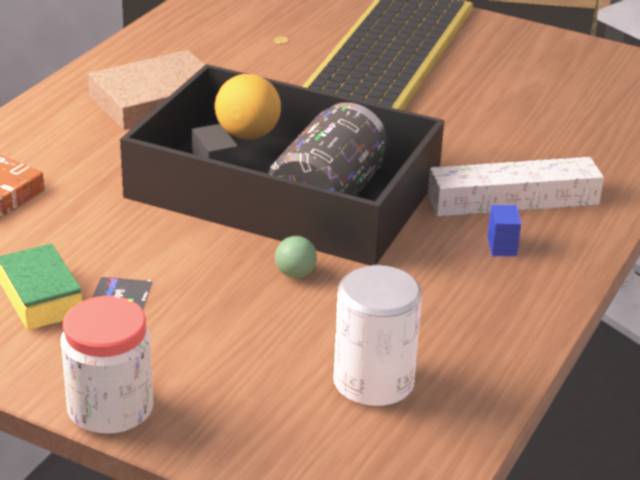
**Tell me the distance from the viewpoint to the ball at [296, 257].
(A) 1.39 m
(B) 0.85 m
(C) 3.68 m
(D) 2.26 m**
A

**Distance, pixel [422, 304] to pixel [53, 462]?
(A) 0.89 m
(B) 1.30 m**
B

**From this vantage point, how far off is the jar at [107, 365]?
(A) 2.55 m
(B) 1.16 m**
B

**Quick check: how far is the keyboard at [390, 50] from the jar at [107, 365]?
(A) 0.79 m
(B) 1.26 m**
A

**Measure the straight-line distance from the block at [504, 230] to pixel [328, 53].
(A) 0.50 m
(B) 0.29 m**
A

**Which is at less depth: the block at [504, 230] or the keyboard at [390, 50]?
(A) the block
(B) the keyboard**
A

